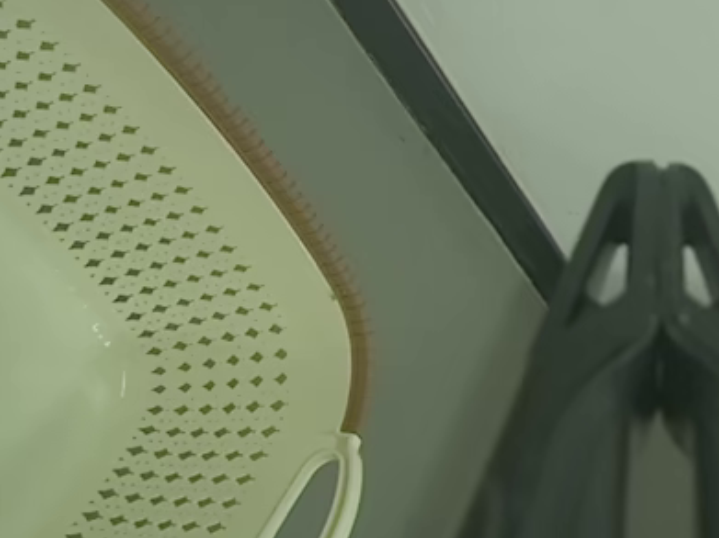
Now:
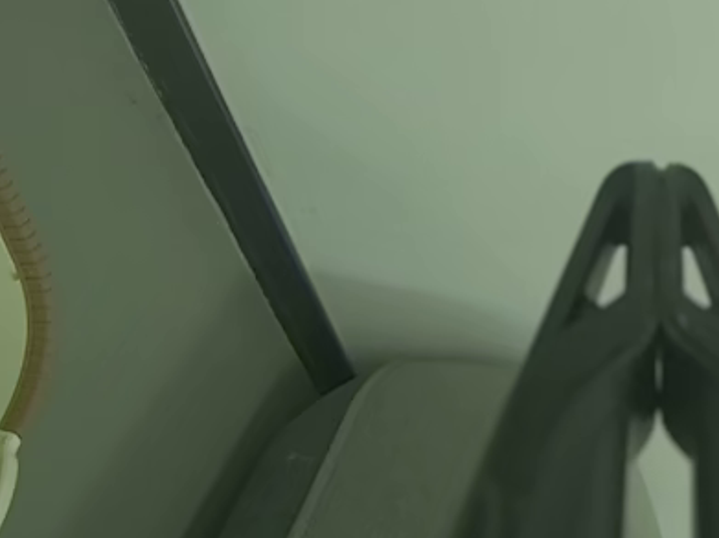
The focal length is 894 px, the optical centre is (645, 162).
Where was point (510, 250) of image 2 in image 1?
out of view
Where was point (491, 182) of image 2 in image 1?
out of view
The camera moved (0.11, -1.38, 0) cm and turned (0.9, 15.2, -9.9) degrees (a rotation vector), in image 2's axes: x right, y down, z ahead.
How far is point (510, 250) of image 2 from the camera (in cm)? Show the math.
Same point in image 1: out of view, so can't triangulate
Estimated depth: about 70.0 cm
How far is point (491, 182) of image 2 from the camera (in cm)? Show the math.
Same point in image 1: out of view, so can't triangulate
Estimated depth: about 66.8 cm
